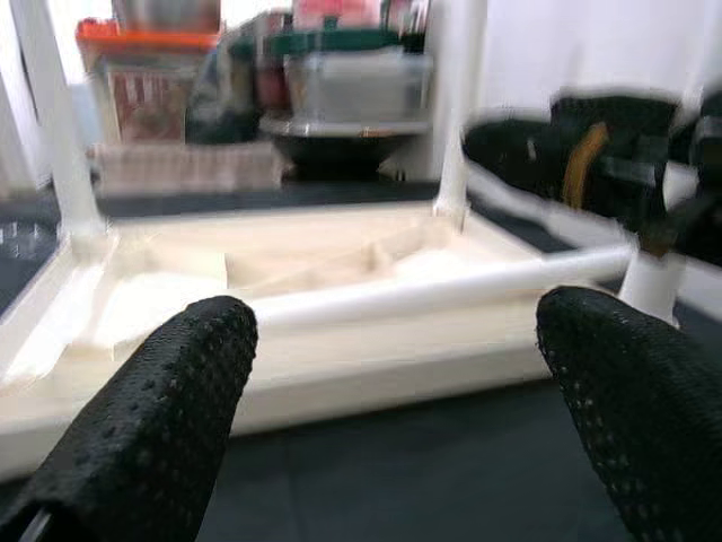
What is the depth value of the spot at (622,492)? 2.9 in
Estimate how far from the lens the spot at (69,215) is. 18.9 in
How far would I have to move to get from the spot at (622,492) to the spot at (191,104) in a straight line? 48.1 in
Do you think the spot at (407,460) or the spot at (608,369) is closer to the camera? The spot at (608,369)
